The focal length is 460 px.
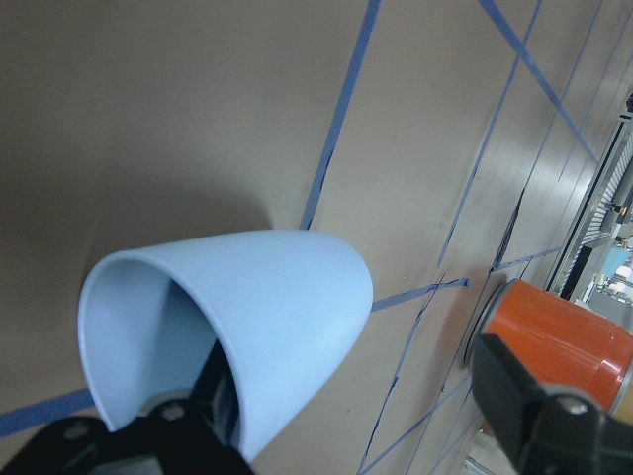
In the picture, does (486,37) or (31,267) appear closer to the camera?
(31,267)

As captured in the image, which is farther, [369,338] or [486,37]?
[369,338]

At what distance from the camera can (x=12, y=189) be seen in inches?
5.10

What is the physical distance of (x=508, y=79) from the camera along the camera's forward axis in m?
0.413

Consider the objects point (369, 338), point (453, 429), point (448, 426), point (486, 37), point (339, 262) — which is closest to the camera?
point (339, 262)

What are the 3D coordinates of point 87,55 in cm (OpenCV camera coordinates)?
(-6.8, -5.1, 13.2)

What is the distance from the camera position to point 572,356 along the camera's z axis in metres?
0.638

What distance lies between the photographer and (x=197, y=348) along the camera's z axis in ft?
0.662

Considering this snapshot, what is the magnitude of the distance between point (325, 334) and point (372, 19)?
158mm

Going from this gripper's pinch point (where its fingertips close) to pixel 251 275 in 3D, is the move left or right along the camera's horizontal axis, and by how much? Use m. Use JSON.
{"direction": "left", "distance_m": 0.034}

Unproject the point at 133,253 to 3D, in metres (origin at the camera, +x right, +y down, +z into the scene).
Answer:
(-0.056, 0.005, 0.135)

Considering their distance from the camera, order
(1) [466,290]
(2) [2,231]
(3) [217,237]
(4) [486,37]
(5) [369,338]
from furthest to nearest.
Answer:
1. (1) [466,290]
2. (5) [369,338]
3. (4) [486,37]
4. (3) [217,237]
5. (2) [2,231]

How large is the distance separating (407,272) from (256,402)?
0.287 meters

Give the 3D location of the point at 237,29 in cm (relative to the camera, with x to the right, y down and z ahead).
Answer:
(-3.2, -7.5, 16.8)

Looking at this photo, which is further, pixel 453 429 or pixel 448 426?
pixel 453 429

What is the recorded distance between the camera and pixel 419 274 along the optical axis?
42.5 cm

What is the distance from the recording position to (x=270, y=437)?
142 millimetres

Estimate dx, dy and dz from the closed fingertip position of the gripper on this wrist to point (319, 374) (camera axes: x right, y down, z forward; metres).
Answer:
(-0.013, 0.010, 0.003)

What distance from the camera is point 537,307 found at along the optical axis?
69.5cm

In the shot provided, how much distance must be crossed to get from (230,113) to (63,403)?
12.5 centimetres

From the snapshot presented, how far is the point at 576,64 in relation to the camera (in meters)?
0.588

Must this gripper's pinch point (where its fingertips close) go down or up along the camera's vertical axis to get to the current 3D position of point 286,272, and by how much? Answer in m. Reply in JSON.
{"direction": "up", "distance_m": 0.026}

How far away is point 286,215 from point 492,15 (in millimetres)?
228

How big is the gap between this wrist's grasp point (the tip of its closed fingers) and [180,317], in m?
0.078

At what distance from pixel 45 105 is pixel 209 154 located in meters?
0.061

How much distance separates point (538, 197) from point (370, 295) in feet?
2.006

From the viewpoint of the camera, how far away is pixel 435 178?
1.205ft
